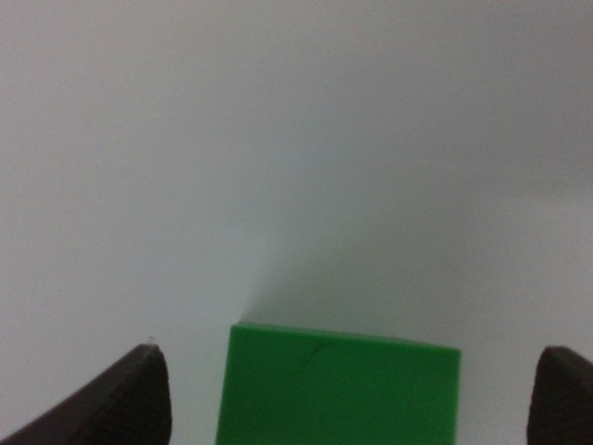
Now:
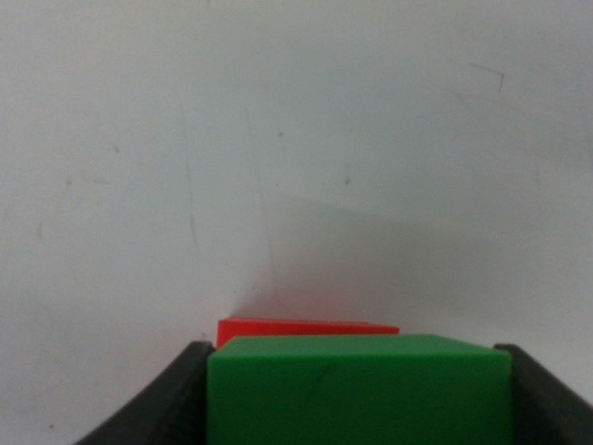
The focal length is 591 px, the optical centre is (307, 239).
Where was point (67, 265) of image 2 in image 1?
out of view
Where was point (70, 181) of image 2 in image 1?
out of view
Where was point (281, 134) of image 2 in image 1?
out of view
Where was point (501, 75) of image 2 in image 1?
out of view
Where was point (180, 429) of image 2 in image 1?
on the gripper
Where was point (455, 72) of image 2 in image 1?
out of view
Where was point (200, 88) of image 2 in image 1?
out of view
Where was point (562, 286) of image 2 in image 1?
out of view
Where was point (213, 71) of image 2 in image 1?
out of view
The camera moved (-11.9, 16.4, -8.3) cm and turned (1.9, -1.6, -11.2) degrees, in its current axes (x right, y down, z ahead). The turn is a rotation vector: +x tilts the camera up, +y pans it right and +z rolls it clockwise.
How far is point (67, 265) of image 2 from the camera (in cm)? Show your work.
Same point in image 1: out of view, so can't triangulate
Depth ≈ 20.0 cm
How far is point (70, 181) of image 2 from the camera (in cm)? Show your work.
Same point in image 1: out of view, so can't triangulate
Depth ≈ 20.4 cm
